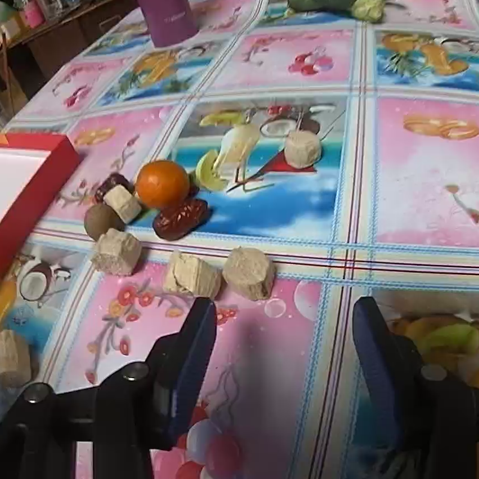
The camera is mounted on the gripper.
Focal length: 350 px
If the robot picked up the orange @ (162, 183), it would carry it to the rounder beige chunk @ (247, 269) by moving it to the right in the frame.
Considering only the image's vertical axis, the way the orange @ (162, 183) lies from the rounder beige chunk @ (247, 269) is up.
